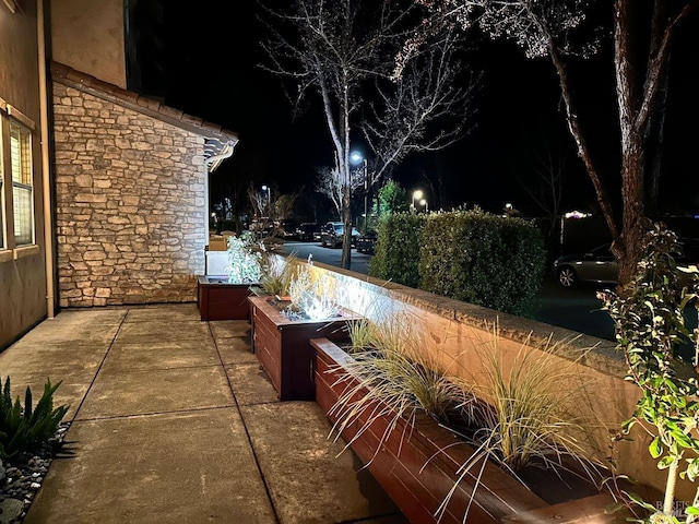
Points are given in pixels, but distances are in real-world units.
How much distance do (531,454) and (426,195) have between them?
1285 inches

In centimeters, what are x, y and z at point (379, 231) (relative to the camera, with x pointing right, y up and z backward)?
(45, 45, -750)

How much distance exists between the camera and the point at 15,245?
6.48m

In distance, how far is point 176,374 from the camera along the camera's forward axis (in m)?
5.08

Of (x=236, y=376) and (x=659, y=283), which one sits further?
(x=236, y=376)

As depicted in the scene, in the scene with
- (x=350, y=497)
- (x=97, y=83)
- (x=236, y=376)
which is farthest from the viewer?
(x=97, y=83)

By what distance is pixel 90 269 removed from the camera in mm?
8789

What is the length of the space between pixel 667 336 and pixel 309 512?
2017mm

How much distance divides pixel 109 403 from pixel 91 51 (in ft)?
23.3

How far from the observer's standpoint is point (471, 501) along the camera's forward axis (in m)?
2.04

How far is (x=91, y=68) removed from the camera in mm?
8820

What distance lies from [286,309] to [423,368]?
215 cm

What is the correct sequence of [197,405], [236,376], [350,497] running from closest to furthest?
[350,497], [197,405], [236,376]

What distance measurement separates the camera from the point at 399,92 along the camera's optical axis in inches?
473

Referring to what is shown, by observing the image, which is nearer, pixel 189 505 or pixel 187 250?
pixel 189 505

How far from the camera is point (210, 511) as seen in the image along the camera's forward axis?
107 inches

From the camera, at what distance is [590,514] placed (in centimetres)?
176

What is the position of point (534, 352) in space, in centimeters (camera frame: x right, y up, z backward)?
(100, -49, -272)

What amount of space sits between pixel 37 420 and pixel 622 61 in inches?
248

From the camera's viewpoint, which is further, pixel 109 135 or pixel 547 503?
pixel 109 135

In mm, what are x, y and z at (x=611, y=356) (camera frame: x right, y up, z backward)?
(1249, -451, -2393)

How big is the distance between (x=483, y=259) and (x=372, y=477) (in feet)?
9.61

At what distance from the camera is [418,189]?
3362cm
